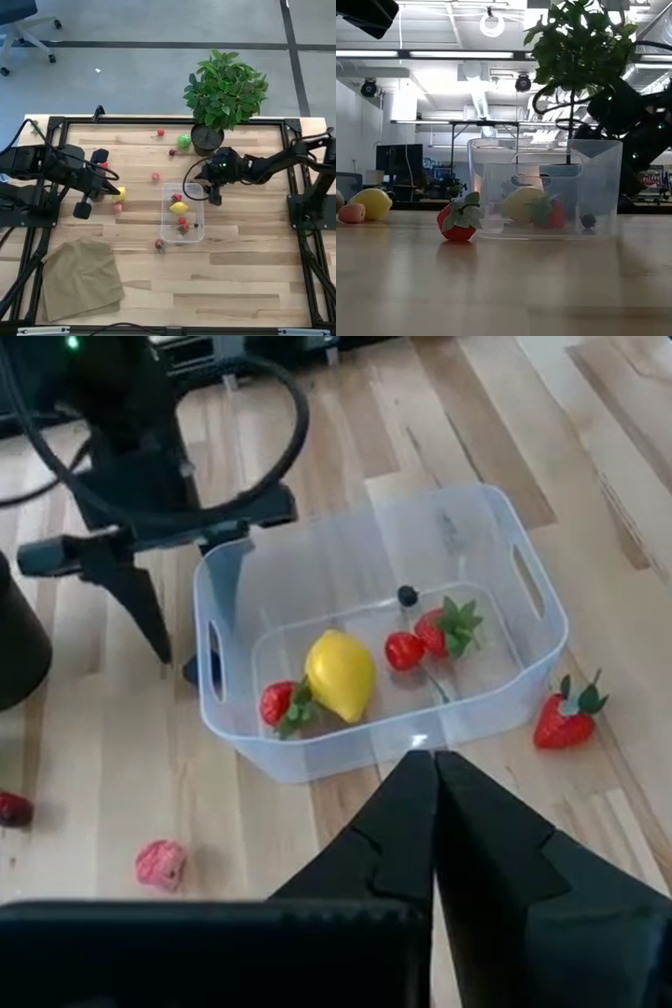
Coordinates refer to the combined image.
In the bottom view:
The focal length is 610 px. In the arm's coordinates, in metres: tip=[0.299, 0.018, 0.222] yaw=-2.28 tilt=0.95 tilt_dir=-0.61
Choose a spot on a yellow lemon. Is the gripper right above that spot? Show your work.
Yellow lemon: at (342, 672)
Where the gripper would land: (477, 972)
Error right in the picture ~ -0.065 m
Error up in the picture ~ 0.159 m
Picture right, in the arm's axes = (cos(yaw), sin(yaw)) = (cos(-2.28), sin(-2.28)) = (-0.651, -0.759)
Picture up, in the arm's axes = (-sin(yaw), cos(yaw)) = (0.759, -0.651)
Move = error right * picture right + error up * picture up = -0.065 * (-0.651, -0.759) + 0.159 * (0.759, -0.651) = (0.163, -0.054) m
New position = tip + move = (0.299, 0.018) + (0.163, -0.054) = (0.462, -0.036) m
Distance to move = sqrt(0.163**2 + (-0.054)**2) = 0.172 m
Lined up (within 0.02 m)? 0.172 >= 0.02, so no
